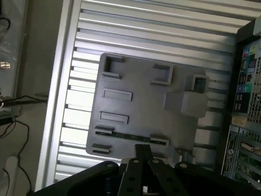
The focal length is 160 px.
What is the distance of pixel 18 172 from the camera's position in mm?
1214

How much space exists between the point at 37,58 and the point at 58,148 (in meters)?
1.076

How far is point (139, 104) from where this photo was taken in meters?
0.324

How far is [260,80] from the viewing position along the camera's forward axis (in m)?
0.261

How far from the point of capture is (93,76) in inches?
13.04

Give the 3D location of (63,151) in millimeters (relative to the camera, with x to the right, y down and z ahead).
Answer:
(-139, 108, 333)

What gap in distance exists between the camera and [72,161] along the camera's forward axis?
0.334m

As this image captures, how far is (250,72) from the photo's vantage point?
28.5 centimetres

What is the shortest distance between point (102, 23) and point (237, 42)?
10.81 inches

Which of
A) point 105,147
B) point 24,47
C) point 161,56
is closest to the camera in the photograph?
point 105,147

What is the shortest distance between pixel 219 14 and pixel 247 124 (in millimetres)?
229

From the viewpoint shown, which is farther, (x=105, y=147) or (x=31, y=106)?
(x=31, y=106)

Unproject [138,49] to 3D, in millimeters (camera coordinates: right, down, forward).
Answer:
(16, -104, 331)

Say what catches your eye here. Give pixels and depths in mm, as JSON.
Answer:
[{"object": "open computer case", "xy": [245, 102], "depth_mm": 287}, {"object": "grey holder plate", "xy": [142, 102], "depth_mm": 324}, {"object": "ribbed metal table", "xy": [163, 24], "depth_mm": 332}]

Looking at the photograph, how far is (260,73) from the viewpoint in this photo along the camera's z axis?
0.263m

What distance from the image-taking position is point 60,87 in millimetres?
337

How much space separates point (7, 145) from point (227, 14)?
1.544 m

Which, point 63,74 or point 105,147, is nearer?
point 105,147
